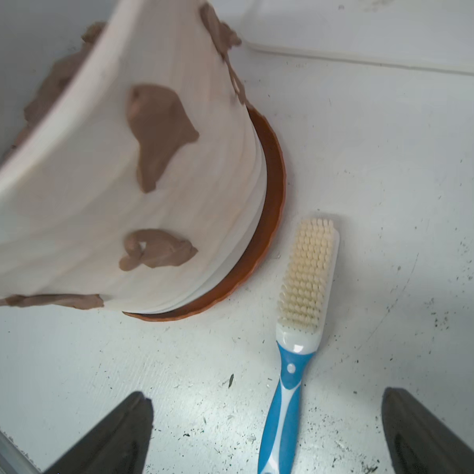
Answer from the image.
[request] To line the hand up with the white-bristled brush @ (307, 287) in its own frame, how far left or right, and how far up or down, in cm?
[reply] 4.0 to the right / 2.3 down
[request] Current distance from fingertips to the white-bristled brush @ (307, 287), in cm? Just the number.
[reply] 10.6
